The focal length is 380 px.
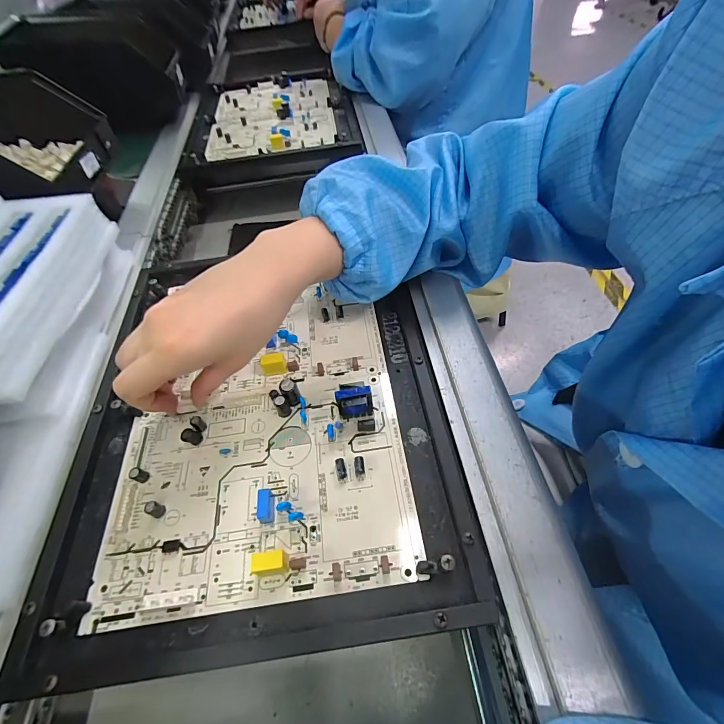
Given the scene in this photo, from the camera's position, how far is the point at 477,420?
256 millimetres

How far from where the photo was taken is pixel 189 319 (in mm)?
222

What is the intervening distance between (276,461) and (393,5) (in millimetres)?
614

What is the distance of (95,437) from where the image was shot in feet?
0.912

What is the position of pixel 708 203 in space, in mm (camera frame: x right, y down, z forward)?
(151, -69, 165)

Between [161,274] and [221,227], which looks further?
[221,227]

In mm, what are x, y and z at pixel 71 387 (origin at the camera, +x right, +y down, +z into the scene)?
(-219, 19, 285)

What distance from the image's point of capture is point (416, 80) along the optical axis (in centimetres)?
55.0

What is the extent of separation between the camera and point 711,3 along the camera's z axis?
15.3cm

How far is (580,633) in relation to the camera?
18.6 cm

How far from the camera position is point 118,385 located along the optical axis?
0.225 metres

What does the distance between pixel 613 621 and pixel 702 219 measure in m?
0.311

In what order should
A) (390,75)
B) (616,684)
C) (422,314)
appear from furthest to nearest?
(390,75)
(422,314)
(616,684)

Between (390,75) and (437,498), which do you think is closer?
(437,498)

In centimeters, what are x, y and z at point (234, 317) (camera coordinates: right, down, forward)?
(-7.9, -2.8, 23.3)

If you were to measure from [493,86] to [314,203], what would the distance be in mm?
579

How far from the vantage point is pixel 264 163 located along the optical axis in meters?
0.544

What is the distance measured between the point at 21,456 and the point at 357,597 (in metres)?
0.237

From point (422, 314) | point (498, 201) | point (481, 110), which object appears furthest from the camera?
point (481, 110)

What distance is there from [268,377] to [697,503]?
10.71 inches

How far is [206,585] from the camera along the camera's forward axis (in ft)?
0.718

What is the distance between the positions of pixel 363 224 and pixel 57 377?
9.96 inches

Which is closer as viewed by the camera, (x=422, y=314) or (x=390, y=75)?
(x=422, y=314)
